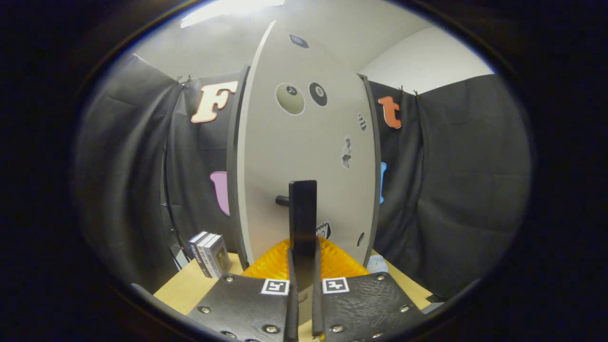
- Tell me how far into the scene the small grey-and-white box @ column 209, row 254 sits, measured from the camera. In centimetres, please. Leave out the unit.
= 46.9
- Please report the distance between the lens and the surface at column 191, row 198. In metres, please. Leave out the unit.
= 0.674
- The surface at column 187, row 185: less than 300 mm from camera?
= nope
